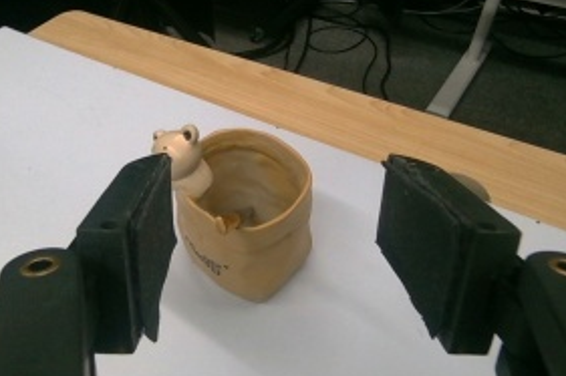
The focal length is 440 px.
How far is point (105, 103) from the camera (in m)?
0.422
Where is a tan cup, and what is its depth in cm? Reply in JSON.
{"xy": [244, 234], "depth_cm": 21.3}
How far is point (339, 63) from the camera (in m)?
1.612
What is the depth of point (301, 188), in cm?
24.9
